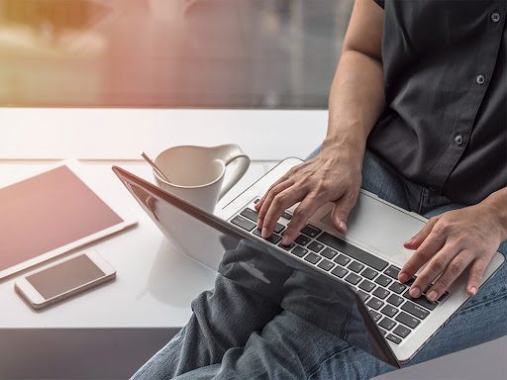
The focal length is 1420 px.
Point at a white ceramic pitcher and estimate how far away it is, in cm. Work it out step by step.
Position in the image: (201, 172)
Edge pixels: (154, 176), (248, 167)
Apparent size = sqrt((248 - 154)^2 + (176 - 167)^2) = 94 px
Physical size: about 11.6 cm
Depth = focal length * physical size / apparent size = 1420 * 11.6 / 94 = 175.2 cm
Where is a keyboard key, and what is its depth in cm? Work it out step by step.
Position in the image: (353, 251)
Edge pixels: (319, 236), (385, 266)
Apparent size = sqrt((385 - 319)^2 + (266 - 236)^2) = 72 px
Physical size: about 7.9 cm
Depth = focal length * physical size / apparent size = 1420 * 7.9 / 72 = 155.8 cm
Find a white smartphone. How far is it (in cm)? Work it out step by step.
Position in the image: (64, 279)
Edge pixels: (18, 293), (109, 263)
Apparent size = sqrt((109 - 18)^2 + (293 - 263)^2) = 96 px
Physical size: about 11.6 cm
Depth = focal length * physical size / apparent size = 1420 * 11.6 / 96 = 171.6 cm
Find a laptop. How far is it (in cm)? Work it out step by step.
Position in the image: (315, 262)
Edge pixels: (113, 170), (452, 316)
Apparent size = sqrt((452 - 113)^2 + (316 - 170)^2) = 369 px
Physical size: about 38.1 cm
Depth = focal length * physical size / apparent size = 1420 * 38.1 / 369 = 146.6 cm
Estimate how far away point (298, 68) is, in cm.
212.7
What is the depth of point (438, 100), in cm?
163.4
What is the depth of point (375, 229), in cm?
157.5
